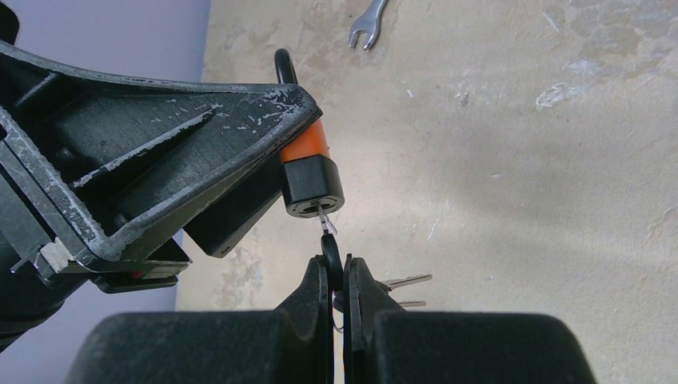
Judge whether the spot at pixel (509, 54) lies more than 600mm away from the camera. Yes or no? No.
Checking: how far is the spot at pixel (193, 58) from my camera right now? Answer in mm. About 590mm.
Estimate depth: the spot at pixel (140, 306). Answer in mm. About 613mm.
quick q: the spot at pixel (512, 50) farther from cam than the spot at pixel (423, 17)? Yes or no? No.
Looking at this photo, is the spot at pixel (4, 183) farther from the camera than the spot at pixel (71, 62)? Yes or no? No.
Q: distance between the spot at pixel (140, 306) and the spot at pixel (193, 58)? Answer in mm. About 445mm.
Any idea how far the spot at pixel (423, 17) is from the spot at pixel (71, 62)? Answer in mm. About 487mm.
